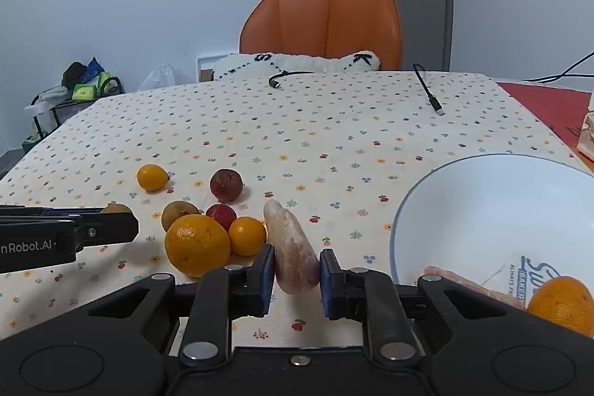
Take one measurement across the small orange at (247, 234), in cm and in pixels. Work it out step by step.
True span ≈ 2.5 cm
Endpoints: (247, 216), (247, 256)
Span in the image = 256 − 216 = 40 px
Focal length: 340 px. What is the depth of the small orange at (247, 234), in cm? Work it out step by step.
Depth = focal length × true span / span in the image = 340 × 2.5 / 40 = 21.2 cm
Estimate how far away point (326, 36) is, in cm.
90.5
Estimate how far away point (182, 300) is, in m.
0.084
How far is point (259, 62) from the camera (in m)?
0.857
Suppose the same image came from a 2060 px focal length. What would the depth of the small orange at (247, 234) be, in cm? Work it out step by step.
Depth = focal length × true span / span in the image = 2060 × 2.5 / 40 = 128.8 cm
